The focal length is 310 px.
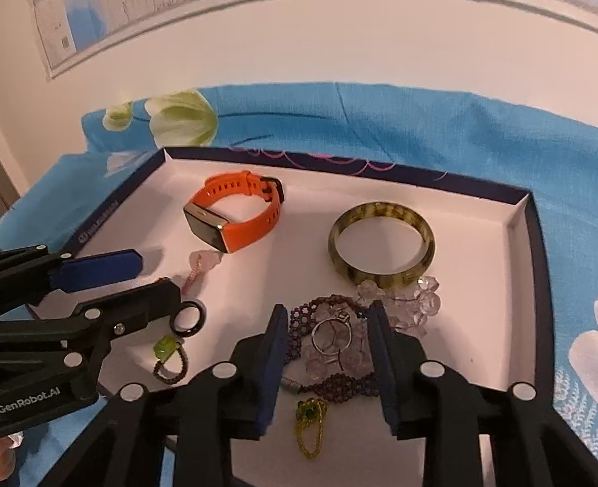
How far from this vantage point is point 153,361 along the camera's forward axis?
15.0 centimetres

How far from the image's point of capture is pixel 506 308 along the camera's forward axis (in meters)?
0.14

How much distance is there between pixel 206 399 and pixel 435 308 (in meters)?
0.12

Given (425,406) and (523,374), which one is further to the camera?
(523,374)

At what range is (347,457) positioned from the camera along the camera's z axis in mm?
106

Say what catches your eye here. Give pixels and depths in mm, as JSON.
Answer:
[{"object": "white wall", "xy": [375, 53], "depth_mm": 231}]

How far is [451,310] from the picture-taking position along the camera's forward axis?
142mm

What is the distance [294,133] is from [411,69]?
12.8 centimetres

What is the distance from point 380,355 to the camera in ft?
0.29

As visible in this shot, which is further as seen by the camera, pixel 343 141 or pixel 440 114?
pixel 343 141

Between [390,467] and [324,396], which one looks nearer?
[390,467]

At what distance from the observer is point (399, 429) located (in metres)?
0.06

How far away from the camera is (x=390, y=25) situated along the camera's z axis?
20.7cm

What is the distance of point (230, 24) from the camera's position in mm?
254

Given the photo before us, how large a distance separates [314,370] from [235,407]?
2.81 inches

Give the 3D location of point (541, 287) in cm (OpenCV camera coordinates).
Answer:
(11.5, 2.2, 11.4)

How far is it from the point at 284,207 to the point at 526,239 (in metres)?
0.16

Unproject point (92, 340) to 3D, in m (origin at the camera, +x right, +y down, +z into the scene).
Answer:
(-0.083, 0.038, 0.099)
